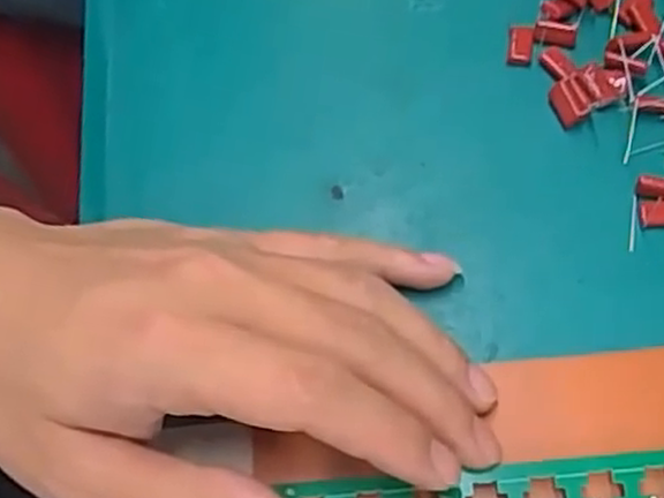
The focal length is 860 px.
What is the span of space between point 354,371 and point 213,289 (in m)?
0.04

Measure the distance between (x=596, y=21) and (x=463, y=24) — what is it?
51mm

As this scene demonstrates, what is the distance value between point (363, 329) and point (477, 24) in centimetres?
15.1

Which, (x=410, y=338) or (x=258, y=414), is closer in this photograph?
(x=258, y=414)

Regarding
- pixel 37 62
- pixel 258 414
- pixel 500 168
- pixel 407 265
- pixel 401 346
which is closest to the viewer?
pixel 258 414

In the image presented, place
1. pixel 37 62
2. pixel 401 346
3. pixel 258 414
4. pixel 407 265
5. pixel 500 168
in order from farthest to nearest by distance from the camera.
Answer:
pixel 37 62, pixel 500 168, pixel 407 265, pixel 401 346, pixel 258 414

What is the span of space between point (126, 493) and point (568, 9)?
0.755ft

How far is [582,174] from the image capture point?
29.9 centimetres

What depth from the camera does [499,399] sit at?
260mm

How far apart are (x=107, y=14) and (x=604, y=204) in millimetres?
210

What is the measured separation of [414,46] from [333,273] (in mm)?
122

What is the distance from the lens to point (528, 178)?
30.5 centimetres

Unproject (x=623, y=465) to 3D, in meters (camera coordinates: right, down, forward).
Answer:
(0.085, 0.063, 0.245)

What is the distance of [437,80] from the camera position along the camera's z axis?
12.93 inches

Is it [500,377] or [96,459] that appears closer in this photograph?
[96,459]

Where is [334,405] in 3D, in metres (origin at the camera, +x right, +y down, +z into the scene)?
(0.001, 0.040, 0.219)

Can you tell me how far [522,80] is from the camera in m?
0.32

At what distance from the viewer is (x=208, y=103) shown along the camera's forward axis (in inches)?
13.52

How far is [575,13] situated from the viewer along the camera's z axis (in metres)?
0.32

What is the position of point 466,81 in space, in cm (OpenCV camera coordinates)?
(5.2, -6.4, 32.7)

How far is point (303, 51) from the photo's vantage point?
0.34m

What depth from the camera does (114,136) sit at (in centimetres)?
33.7

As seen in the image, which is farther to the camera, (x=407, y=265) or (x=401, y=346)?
(x=407, y=265)
